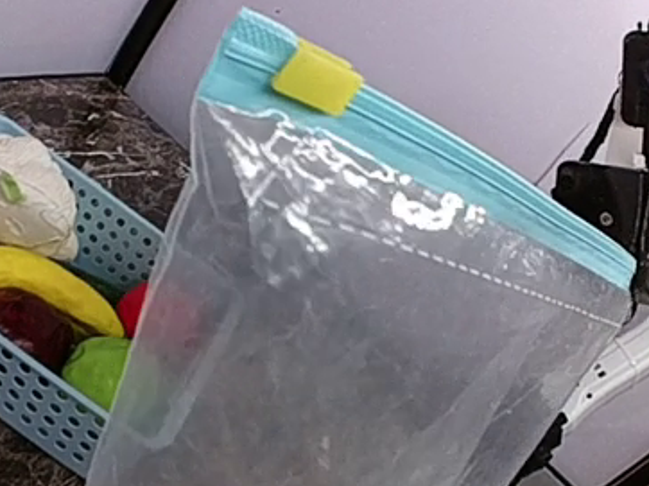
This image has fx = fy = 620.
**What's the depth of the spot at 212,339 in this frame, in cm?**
It's 11.5 cm away.

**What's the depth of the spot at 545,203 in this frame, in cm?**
It's 16.0 cm away.

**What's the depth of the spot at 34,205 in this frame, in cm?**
It's 38.6 cm away.

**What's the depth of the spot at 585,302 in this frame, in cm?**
It's 18.9 cm away.

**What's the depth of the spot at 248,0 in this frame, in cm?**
It's 86.7 cm away.

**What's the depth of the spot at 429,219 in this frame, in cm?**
It's 13.1 cm away.

